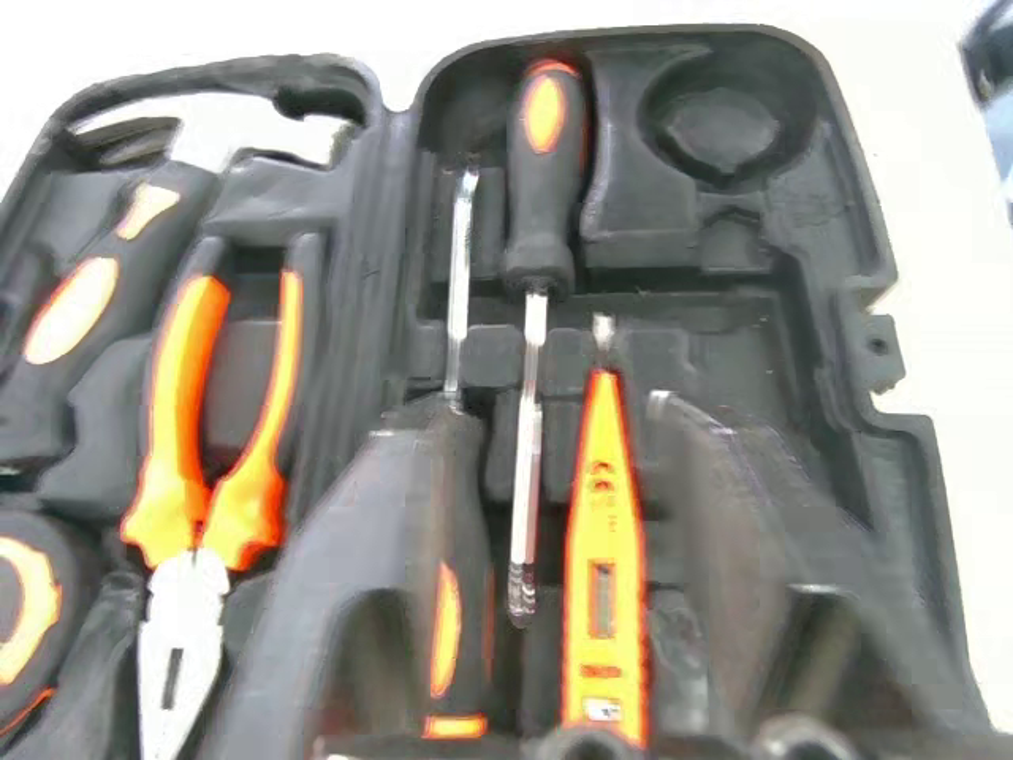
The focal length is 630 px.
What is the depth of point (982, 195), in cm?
20.4
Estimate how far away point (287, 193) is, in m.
0.21
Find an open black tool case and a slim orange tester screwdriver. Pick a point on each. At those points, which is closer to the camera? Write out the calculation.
Open black tool case: at (823, 254), depth ~ 17.4 cm
Slim orange tester screwdriver: at (603, 521), depth ~ 15.4 cm
Depths: 15.4 < 17.4
Closer: slim orange tester screwdriver
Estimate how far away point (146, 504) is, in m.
0.17
